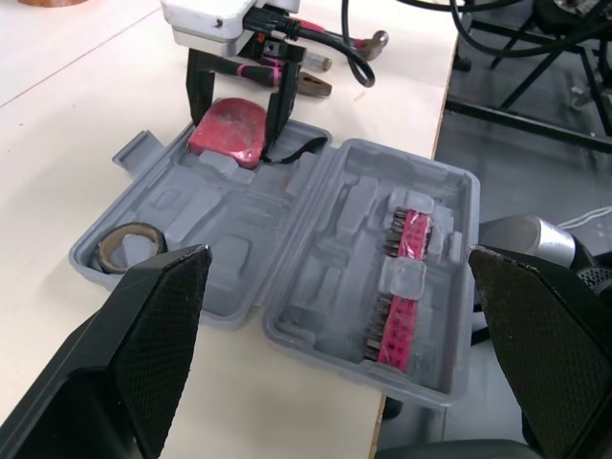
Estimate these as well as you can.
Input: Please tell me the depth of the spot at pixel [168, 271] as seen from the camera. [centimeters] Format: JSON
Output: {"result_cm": 7.5}
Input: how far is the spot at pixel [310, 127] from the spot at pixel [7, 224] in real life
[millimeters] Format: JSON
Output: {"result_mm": 245}
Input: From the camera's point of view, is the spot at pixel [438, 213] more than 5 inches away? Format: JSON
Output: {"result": true}
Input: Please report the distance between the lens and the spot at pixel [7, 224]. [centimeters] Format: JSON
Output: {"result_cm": 26.4}
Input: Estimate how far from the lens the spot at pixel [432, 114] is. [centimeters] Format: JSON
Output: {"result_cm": 40.3}
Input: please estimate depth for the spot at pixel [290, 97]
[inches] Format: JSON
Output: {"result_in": 11.7}
